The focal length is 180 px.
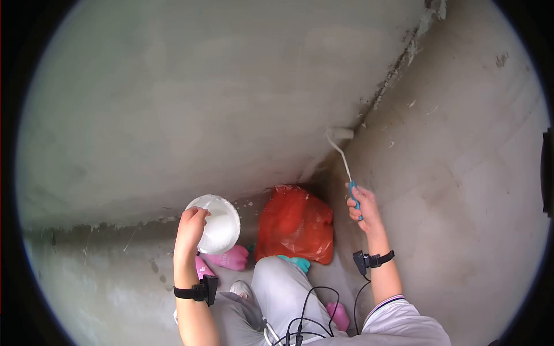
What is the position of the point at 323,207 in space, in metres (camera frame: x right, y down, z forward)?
(0.175, 0.163, 0.813)

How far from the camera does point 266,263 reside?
57.1cm

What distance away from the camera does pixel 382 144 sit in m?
0.483

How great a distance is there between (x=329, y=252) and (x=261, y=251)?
32.8 centimetres

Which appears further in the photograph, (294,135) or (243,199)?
(243,199)

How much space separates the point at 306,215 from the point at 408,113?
25.06 inches

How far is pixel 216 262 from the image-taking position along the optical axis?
2.295ft

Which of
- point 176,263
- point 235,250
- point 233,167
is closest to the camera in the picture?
point 176,263

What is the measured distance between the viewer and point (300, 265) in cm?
70.1

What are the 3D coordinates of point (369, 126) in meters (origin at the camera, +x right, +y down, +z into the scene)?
(0.274, -0.154, 0.525)

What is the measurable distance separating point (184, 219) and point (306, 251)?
0.631 metres

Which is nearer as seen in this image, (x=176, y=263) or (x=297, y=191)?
(x=176, y=263)

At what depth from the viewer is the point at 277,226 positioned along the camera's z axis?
0.823 meters

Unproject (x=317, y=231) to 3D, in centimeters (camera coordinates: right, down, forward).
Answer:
(14.8, 27.4, 79.4)

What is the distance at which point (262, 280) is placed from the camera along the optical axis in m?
0.515

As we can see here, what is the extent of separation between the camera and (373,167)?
550mm

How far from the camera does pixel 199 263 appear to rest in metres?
0.682

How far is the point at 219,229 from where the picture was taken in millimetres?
597

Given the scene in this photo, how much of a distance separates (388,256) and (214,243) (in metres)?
0.532

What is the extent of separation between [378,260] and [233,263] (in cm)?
60.4

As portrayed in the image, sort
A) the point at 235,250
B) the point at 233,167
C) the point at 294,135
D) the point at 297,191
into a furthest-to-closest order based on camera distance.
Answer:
the point at 297,191, the point at 235,250, the point at 233,167, the point at 294,135

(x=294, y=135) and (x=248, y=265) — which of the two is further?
(x=248, y=265)

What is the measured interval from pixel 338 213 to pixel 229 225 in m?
0.522
